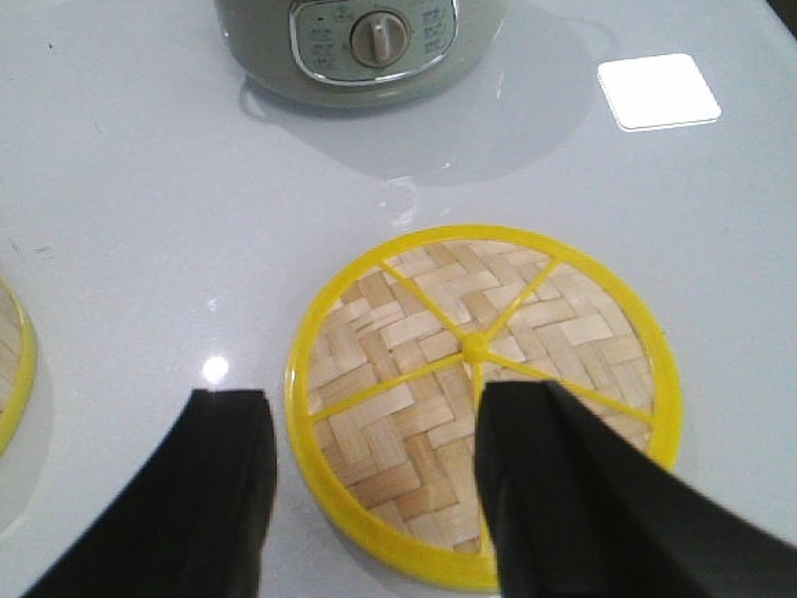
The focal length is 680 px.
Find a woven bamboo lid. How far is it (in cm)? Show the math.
Pixel: (450, 309)
Endpoints: (318, 501), (622, 284)
Span in pixels = √((622 − 318)² + (501 − 284)²) = 374 px
Physical span ≈ 22.3 cm
Distance from the camera = focal length × physical span ÷ span in pixels = 680 × 22.3 ÷ 374 = 40.5 cm
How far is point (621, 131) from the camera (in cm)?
52.6
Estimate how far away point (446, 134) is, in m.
0.54
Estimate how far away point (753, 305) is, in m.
0.42
